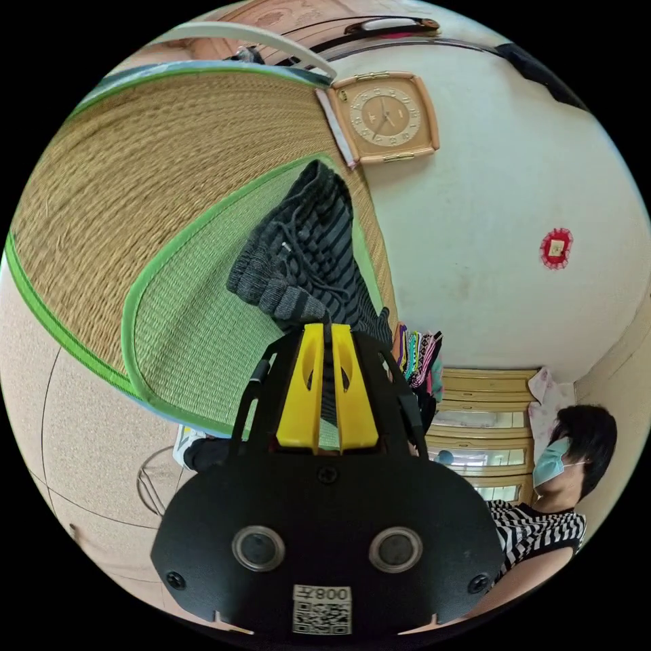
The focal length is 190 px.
Operator: Which one is closer to the lens, the spot at 220,174 or the spot at 471,229, in this image?
Robot: The spot at 220,174.
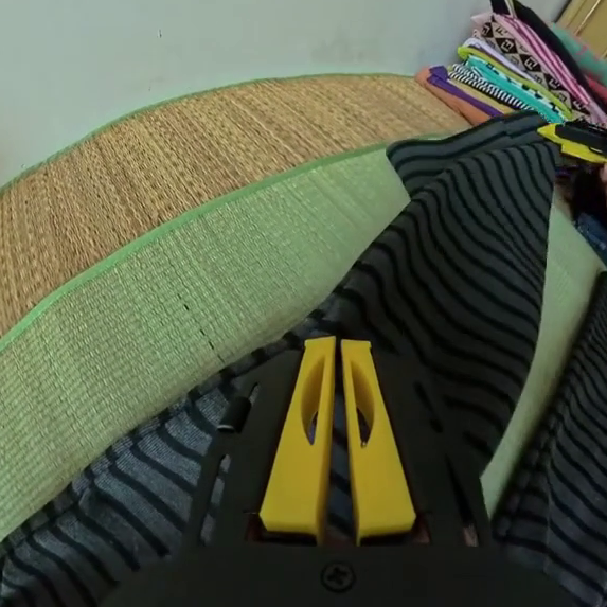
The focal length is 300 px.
Operator: Which one is closer to the lens, the spot at 275,176 or the spot at 301,577, in this image?
Robot: The spot at 301,577.
